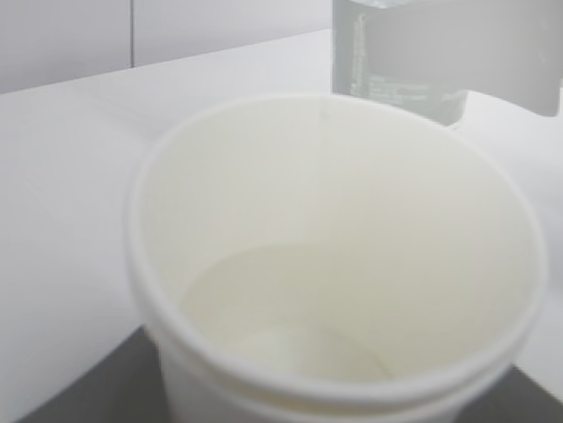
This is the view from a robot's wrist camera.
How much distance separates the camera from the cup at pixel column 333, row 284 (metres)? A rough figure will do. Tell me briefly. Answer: It's roughly 0.14 meters from the lens.
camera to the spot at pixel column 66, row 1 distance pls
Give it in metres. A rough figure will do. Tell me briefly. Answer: Looks like 0.37 meters.
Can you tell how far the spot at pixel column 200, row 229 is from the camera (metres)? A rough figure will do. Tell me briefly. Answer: 0.11 meters.
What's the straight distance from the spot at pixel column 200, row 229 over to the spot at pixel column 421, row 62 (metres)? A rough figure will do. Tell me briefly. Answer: Best guess: 0.11 meters.
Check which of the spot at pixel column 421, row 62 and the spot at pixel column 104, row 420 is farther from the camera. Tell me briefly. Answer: The spot at pixel column 421, row 62, I'd say.
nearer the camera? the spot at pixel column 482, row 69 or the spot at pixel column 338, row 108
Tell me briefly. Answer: It's the spot at pixel column 338, row 108.
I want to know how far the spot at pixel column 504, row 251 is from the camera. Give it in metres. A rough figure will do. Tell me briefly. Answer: Depth: 0.10 meters.
